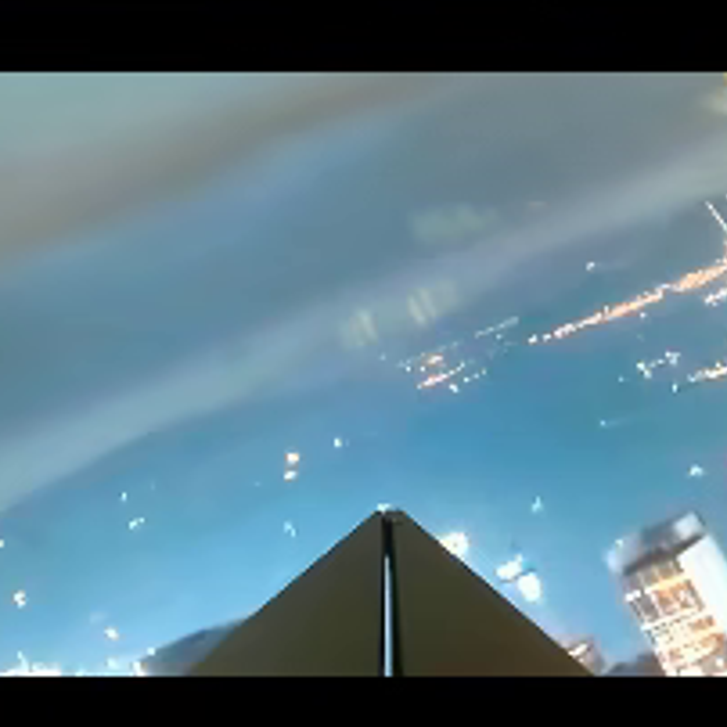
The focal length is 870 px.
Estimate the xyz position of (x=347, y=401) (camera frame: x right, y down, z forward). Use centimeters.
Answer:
(-1.0, 2.3, 53.2)

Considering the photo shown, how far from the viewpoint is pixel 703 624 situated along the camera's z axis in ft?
1.452

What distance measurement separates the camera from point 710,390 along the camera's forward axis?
50.4 cm

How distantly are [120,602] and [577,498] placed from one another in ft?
0.866

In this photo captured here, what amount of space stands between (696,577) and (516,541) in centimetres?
9.4

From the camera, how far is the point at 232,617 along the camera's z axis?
1.559 feet

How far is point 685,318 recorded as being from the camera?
528 millimetres

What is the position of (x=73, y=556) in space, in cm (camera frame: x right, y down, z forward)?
(-16.9, 11.3, 50.0)

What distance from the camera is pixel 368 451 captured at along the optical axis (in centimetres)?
51.7

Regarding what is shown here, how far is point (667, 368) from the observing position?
51.3cm

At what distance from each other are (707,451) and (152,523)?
32.1 centimetres

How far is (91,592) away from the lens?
1.602 feet

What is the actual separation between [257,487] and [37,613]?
0.142 meters

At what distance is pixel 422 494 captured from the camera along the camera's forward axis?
19.51 inches

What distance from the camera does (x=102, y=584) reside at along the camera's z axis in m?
0.490

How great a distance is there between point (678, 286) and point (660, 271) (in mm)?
15

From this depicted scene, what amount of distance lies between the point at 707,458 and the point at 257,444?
10.21 inches

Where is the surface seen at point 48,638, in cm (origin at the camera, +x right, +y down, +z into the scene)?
(-17.6, 15.4, 47.7)
